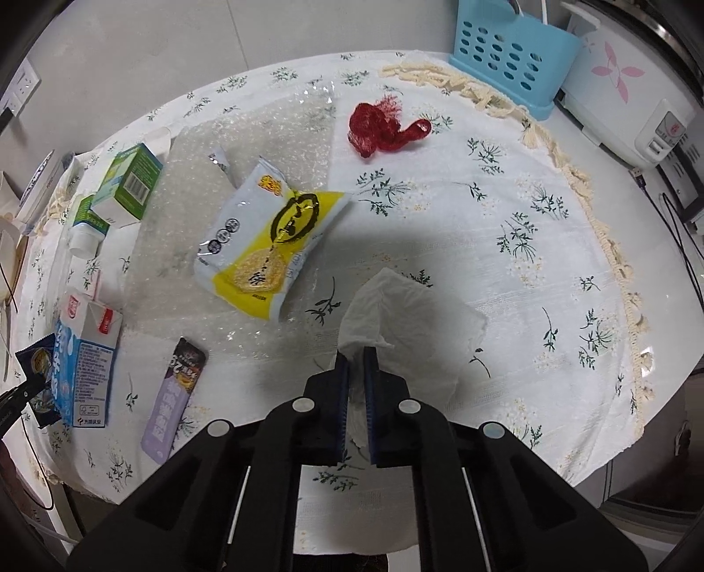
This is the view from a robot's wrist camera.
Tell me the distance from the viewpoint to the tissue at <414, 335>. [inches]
Approx. 5.7 inches
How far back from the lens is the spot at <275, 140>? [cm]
Approx. 21.9 centimeters
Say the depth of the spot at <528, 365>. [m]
Approx. 0.147 meters
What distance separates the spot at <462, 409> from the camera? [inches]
Approx. 5.5 inches
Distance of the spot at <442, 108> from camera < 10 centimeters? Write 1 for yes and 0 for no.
0
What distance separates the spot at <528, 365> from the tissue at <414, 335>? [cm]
Approx. 8.4 centimeters
